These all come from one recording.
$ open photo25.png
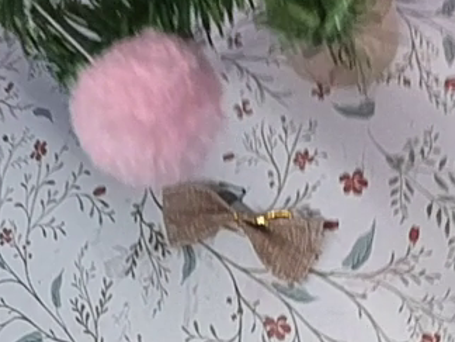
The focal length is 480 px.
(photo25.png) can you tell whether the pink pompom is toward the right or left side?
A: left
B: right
A
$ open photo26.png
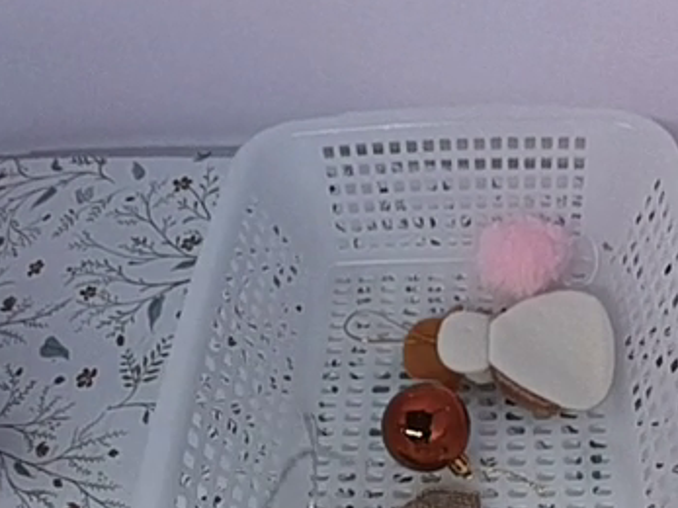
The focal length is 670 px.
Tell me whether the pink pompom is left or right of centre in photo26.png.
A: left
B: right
B
